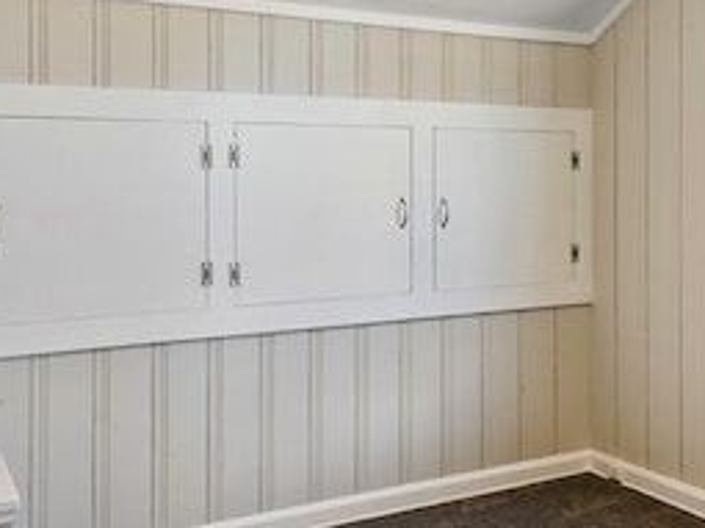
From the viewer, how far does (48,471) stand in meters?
3.29

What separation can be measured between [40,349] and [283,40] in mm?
1304

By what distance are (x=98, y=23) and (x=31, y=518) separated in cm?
157

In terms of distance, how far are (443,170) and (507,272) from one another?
52cm

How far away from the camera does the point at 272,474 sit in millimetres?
3630

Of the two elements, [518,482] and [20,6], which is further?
[518,482]

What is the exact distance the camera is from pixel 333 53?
3.60 metres

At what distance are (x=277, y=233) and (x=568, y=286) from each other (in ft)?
4.40

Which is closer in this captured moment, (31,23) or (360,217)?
(31,23)

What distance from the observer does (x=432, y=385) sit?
3.92 metres

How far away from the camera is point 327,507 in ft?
12.2

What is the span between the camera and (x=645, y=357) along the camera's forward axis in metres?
3.91

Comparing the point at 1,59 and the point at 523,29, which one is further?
the point at 523,29

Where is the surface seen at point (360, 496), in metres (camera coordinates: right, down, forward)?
(0.05, 0.86, 3.78)

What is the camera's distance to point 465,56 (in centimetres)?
385

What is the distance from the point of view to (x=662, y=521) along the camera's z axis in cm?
361

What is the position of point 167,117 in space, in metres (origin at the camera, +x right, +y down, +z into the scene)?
(-0.61, -0.49, 3.33)

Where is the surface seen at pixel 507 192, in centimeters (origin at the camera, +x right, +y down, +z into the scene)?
(64, -30, 398)

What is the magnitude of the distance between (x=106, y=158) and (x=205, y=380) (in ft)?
2.72

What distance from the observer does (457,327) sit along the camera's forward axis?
156 inches

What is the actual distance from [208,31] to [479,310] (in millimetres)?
1536
